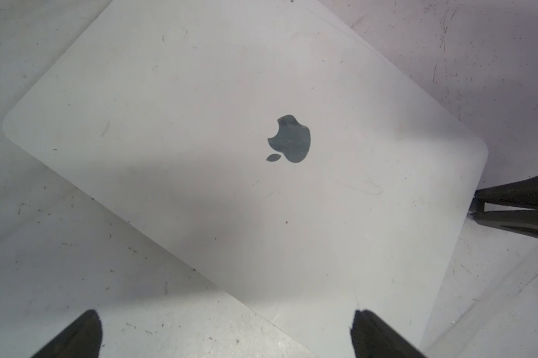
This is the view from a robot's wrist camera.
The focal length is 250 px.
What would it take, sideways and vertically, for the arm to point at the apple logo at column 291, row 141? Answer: right: 4.3 cm; up: 3.0 cm
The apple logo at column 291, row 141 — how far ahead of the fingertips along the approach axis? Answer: 11.2 cm
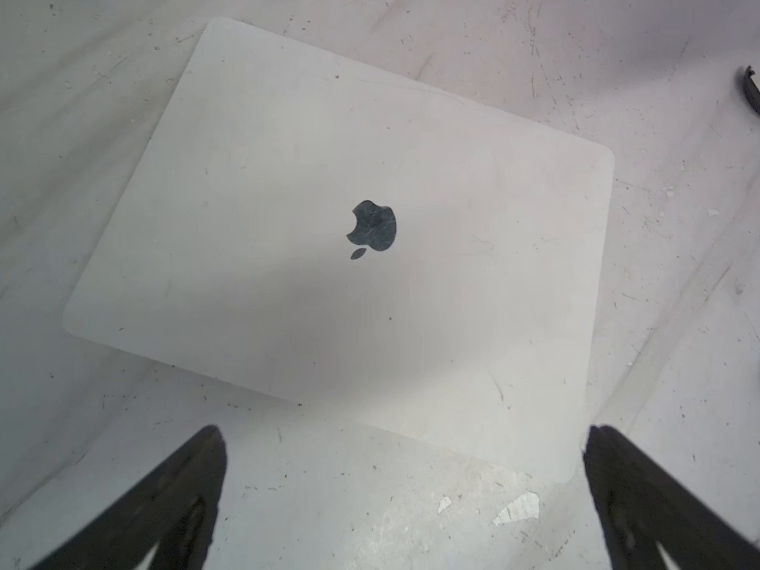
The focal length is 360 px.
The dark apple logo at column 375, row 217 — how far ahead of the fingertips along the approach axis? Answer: 15.3 cm
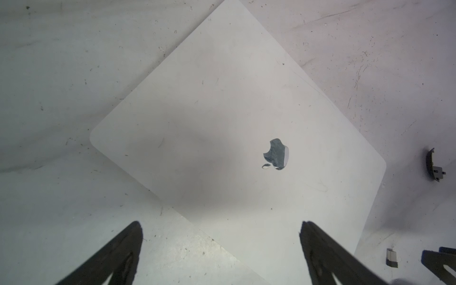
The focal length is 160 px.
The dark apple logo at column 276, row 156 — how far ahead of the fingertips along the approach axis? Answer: 9.1 cm
